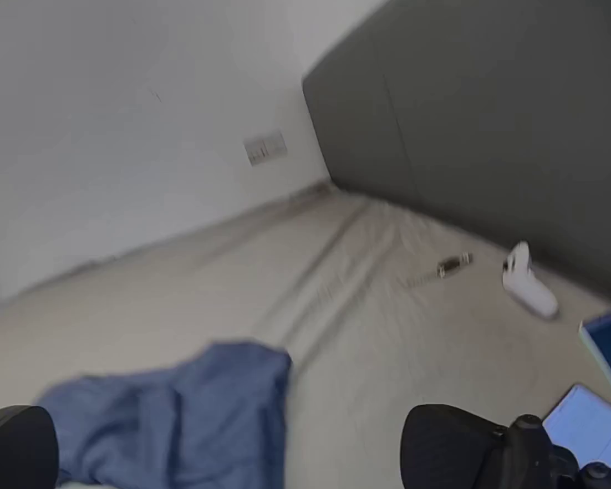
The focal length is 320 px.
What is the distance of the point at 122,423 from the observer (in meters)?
0.317

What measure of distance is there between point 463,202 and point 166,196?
3.964ft

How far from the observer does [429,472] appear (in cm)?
6.9

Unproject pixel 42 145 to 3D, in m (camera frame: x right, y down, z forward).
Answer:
(-1.224, -0.506, 1.092)

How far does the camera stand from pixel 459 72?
0.444m

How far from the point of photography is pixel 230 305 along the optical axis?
1.958 ft

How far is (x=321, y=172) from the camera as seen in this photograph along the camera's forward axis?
1.470 meters

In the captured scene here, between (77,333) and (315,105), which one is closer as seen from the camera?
(77,333)

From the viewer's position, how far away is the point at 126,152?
1224 mm

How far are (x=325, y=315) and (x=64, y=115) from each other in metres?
1.475

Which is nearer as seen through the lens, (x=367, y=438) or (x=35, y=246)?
(x=367, y=438)

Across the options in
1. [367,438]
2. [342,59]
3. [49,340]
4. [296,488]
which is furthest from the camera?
[342,59]

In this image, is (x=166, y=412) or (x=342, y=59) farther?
(x=342, y=59)

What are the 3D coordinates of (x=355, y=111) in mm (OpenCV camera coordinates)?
(164, -397, 906)

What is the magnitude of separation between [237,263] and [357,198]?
1.654 feet

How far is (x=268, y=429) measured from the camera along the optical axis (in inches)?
11.59

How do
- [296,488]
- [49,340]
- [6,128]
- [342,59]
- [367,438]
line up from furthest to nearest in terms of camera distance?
[6,128] > [342,59] > [49,340] > [367,438] > [296,488]

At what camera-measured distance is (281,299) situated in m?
0.569

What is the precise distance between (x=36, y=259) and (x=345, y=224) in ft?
5.033

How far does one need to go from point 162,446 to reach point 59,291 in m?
1.163

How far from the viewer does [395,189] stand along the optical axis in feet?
2.825

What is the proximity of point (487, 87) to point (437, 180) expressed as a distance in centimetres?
26.3

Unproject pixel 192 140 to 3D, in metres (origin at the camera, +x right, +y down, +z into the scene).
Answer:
(-0.489, -0.472, 1.291)
